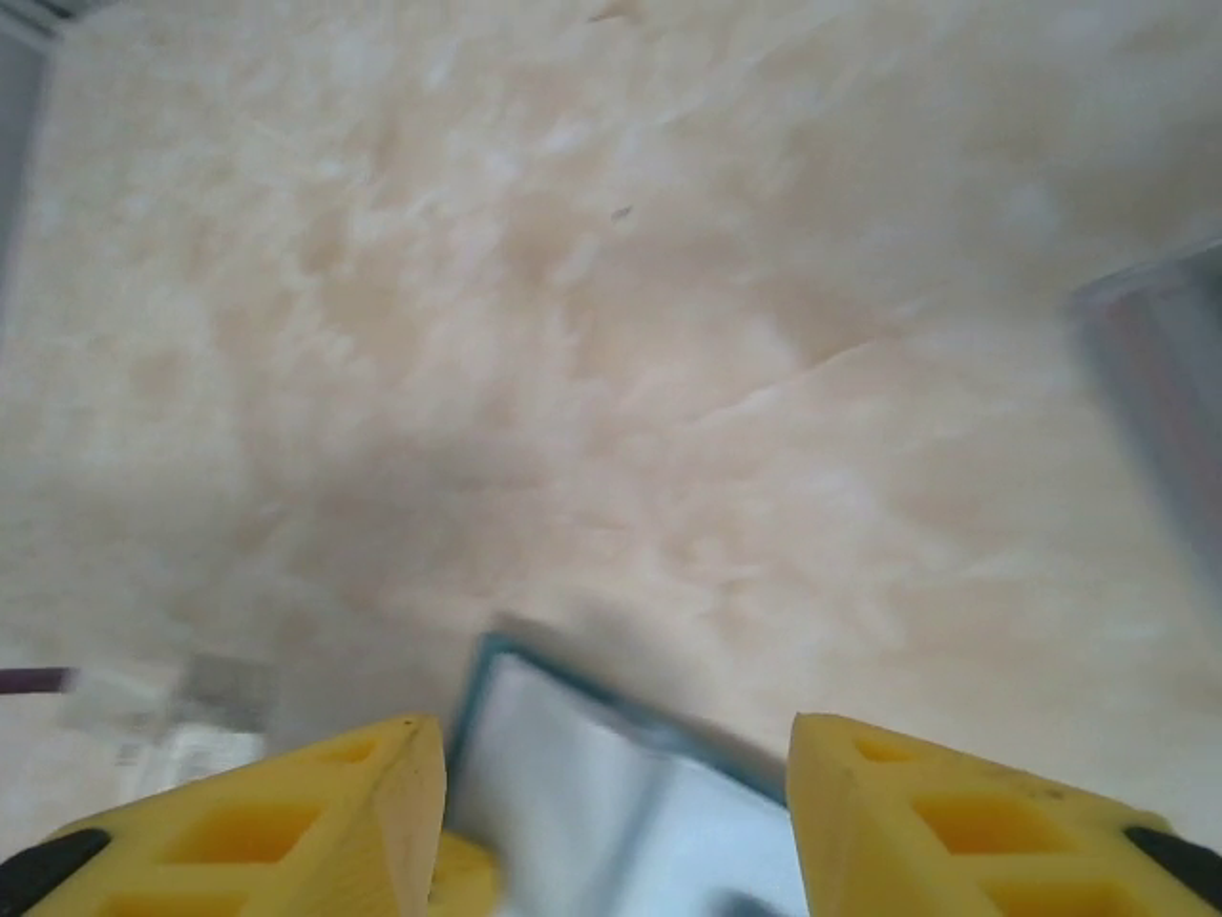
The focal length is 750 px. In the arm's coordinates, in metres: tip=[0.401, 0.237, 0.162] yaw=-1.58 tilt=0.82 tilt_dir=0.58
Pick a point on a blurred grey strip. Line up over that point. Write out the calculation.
Blurred grey strip: at (1156, 346)
Spot straight below the gripper: (874, 672)
Offset right in the picture: about 0.079 m
Offset up in the picture: about 0.087 m
Picture right, in the arm's axes = (cos(yaw), sin(yaw)) = (cos(-1.58), sin(-1.58)) = (-0.009, -1.000)
Picture up, in the arm's axes = (-sin(yaw), cos(yaw)) = (1.000, -0.009)
Move = offset right * picture right + offset up * picture up = 0.079 * (-0.009, -1.000) + 0.087 * (1.000, -0.009) = (0.086, -0.080) m
Target = tip + move = (0.401, 0.237) + (0.086, -0.080) = (0.487, 0.157) m
Distance to move = sqrt(0.086^2 + (-0.080)^2) = 0.117 m
Already lined up (within 0.02 m)? 0.117 >= 0.02, so no
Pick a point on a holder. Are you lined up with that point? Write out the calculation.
Holder: at (573, 772)
Spot straight below the gripper: (874, 672)
Offset right in the picture: about -0.106 m
Offset up in the picture: about -0.037 m
Picture right, in the arm's axes = (cos(yaw), sin(yaw)) = (cos(-1.58), sin(-1.58)) = (-0.009, -1.000)
Picture up, in the arm's axes = (-sin(yaw), cos(yaw)) = (1.000, -0.009)
Move = offset right * picture right + offset up * picture up = -0.106 * (-0.009, -1.000) + (-0.037) * (1.000, -0.009) = (-0.036, 0.106) m
Target = tip + move = (0.401, 0.237) + (-0.036, 0.106) = (0.365, 0.343) m
Distance to move = sqrt((-0.036)^2 + 0.106^2) = 0.112 m
Lined up (within 0.02 m)? 0.112 >= 0.02, so no
